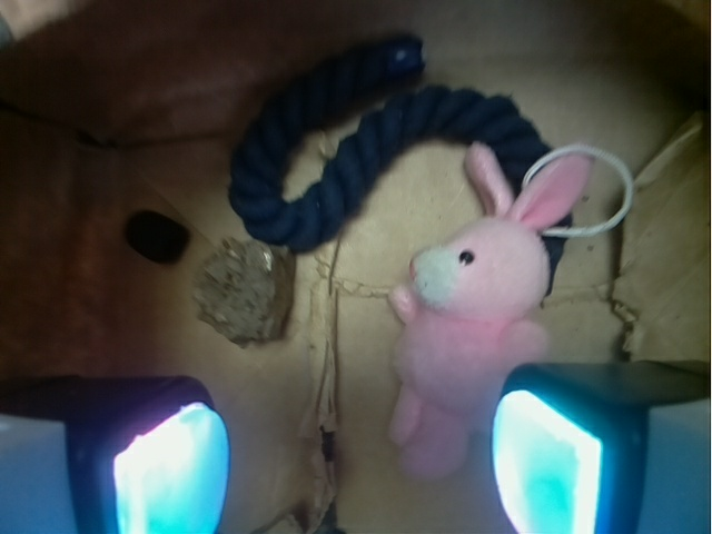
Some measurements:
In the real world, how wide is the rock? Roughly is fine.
0.03 m.

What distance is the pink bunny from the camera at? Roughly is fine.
0.10 m.

